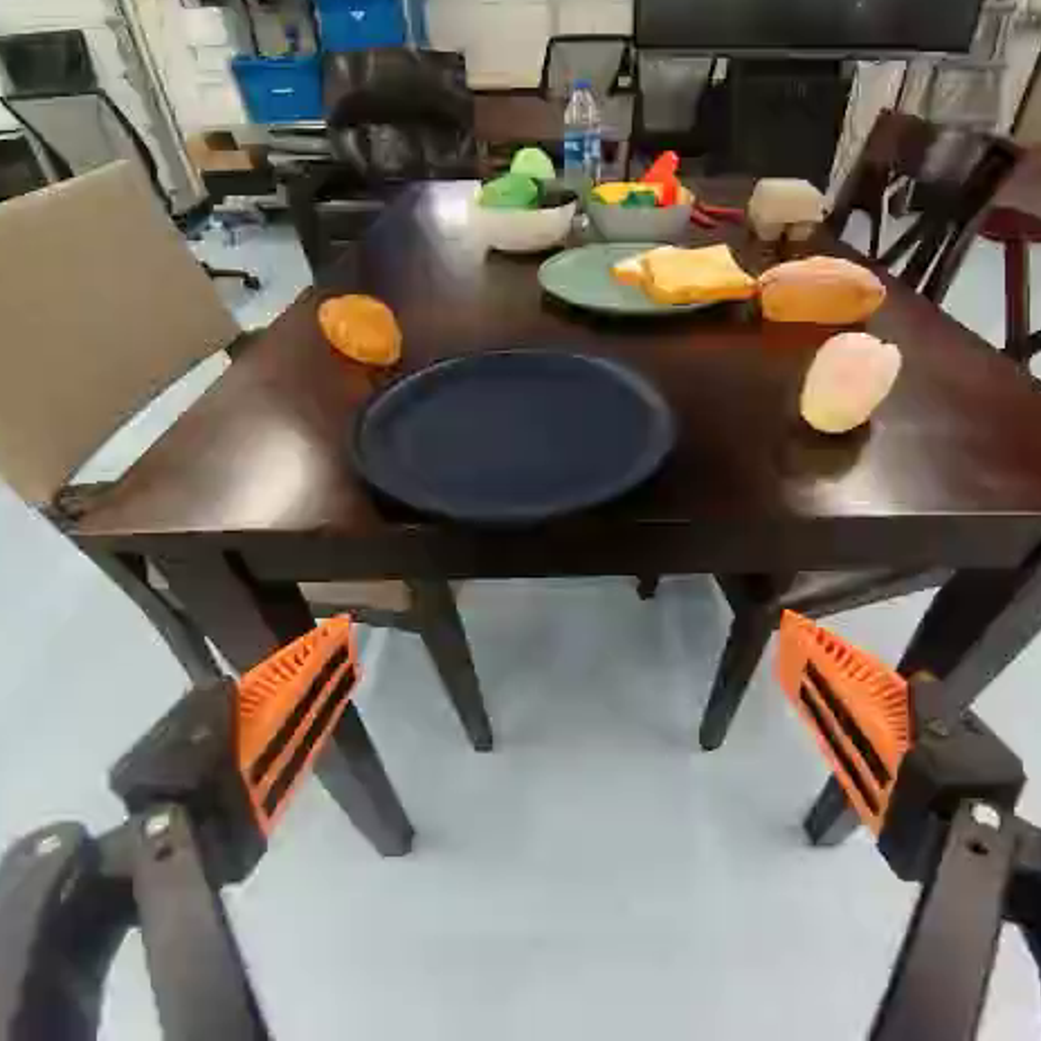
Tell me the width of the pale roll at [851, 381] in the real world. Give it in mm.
61 millimetres
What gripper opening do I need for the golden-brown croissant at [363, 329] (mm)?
81 millimetres
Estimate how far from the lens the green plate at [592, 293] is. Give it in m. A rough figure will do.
0.66 metres
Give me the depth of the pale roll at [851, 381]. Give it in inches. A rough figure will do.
16 inches
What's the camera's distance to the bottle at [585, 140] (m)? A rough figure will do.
0.84 metres
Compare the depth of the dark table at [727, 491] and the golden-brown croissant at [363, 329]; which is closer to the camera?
the dark table
